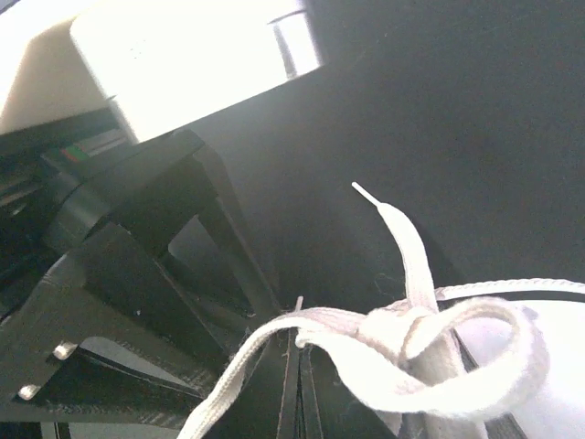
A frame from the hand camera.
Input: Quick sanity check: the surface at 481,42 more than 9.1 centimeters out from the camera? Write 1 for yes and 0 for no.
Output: 1
